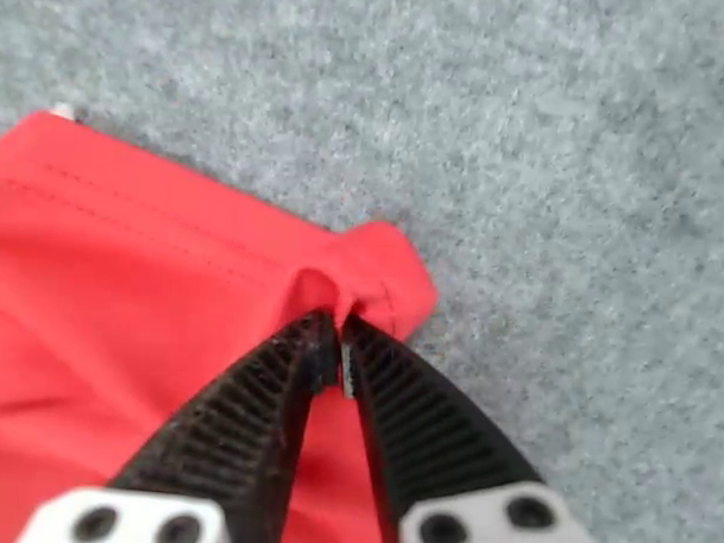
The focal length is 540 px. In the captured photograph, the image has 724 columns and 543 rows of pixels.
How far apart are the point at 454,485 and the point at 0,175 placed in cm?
11.4

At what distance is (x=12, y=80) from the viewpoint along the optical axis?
11.6 centimetres

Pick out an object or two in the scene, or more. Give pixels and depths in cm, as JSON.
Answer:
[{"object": "red shirt", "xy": [145, 277], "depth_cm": 12.8}]

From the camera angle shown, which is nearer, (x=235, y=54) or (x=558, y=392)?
(x=235, y=54)

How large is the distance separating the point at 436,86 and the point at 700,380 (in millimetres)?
109

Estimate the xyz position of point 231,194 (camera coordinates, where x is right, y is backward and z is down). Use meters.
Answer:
(-0.030, -0.124, -0.018)

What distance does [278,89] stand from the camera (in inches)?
4.79

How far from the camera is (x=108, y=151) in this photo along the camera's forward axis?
0.119 m

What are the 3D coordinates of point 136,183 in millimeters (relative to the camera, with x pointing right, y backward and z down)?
(-51, -121, -20)

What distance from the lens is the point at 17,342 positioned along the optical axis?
0.128m

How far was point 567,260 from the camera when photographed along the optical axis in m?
0.138

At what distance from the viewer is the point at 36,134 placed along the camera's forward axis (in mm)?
117

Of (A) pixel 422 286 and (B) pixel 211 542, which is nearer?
(B) pixel 211 542

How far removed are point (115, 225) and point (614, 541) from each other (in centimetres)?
16.2

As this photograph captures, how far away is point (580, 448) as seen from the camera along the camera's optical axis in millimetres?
151

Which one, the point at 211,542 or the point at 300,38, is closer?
the point at 211,542

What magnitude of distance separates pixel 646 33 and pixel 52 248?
0.147 metres

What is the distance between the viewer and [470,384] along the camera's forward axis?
143 mm
